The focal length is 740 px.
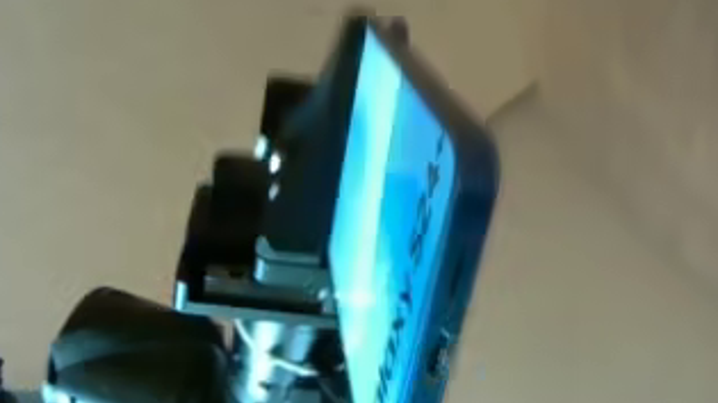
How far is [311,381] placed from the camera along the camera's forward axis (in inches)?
10.71

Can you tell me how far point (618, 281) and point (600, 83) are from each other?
321 mm

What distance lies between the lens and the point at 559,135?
1015 mm

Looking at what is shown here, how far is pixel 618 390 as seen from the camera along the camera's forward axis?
89.4 centimetres

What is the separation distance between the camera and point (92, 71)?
0.551 meters

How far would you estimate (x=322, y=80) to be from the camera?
241 millimetres

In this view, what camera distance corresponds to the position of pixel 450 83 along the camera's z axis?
879mm

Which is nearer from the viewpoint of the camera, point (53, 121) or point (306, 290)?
point (306, 290)

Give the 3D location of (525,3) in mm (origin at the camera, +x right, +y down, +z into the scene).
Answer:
(173, -206, 750)

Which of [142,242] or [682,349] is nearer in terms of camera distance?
[142,242]

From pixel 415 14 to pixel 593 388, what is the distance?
499 mm

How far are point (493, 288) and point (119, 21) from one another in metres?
0.615

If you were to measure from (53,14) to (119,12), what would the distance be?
47 mm

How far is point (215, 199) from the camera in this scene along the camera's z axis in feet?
0.901

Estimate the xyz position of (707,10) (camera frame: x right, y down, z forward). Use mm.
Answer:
(207, -114, 426)

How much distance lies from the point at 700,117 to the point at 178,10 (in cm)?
40.0

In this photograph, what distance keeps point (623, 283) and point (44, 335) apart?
681mm

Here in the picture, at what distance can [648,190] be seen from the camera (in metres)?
0.826

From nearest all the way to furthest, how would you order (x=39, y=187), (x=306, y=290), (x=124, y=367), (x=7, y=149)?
(x=306, y=290)
(x=124, y=367)
(x=7, y=149)
(x=39, y=187)

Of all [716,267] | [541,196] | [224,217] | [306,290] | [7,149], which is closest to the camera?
[306,290]

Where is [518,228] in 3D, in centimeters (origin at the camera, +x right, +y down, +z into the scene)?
(21.2, 3.5, 98.8)

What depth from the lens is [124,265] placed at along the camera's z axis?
802 mm

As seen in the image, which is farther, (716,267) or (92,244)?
(716,267)
